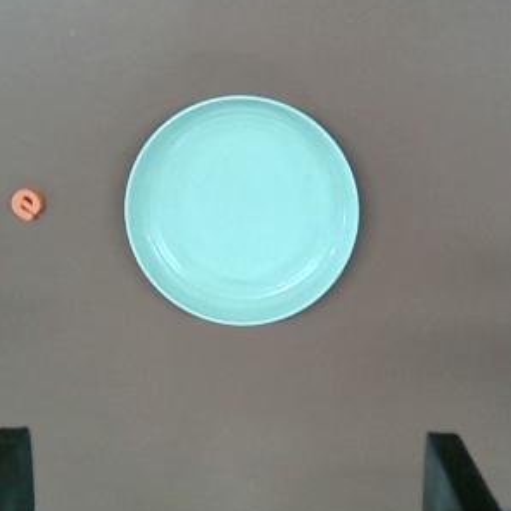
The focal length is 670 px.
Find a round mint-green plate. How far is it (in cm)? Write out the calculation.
Pixel: (242, 197)
Edge pixels: (126, 191), (356, 229)
Size in the image = sqrt((356 - 126)^2 + (229 - 191)^2) = 233 px
Physical size ≈ 19.8 cm
Depth = focal length * physical size / size in the image = 670 * 19.8 / 233 = 56.9 cm
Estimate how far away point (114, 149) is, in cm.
58.5
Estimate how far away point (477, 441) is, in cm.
62.5
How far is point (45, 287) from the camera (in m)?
0.611
